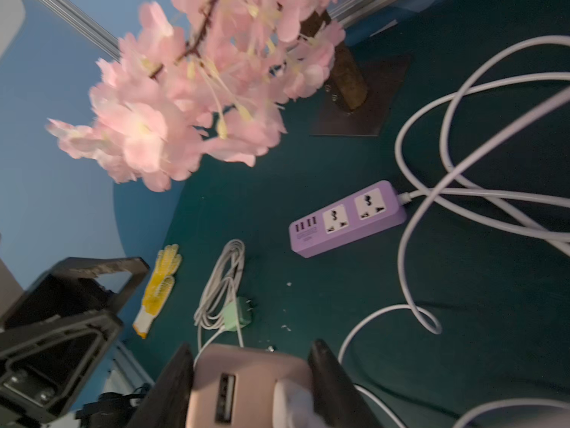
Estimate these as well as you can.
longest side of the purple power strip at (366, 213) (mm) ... 159
